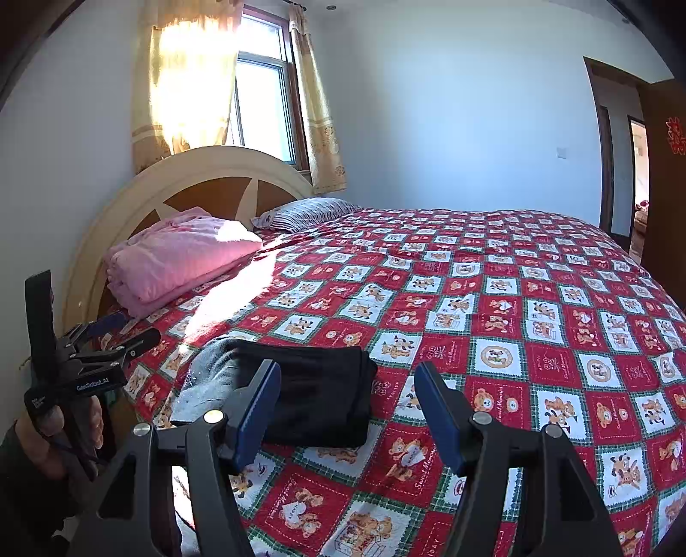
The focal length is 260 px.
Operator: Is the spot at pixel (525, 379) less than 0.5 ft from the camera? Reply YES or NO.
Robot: NO
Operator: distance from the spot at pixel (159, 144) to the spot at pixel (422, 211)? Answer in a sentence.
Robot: Going straight from the spot at pixel (159, 144) to the spot at pixel (422, 211) covers 4.7 ft.
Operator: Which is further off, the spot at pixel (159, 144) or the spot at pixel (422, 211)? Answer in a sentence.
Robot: Of the spot at pixel (159, 144) and the spot at pixel (422, 211), the more distant from the viewpoint is the spot at pixel (422, 211).
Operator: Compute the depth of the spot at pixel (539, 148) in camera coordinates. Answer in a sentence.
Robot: From the viewpoint of this photo, the spot at pixel (539, 148) is 4.9 ft away.
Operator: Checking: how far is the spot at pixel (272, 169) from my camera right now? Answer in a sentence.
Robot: The spot at pixel (272, 169) is at a depth of 4.9 ft.
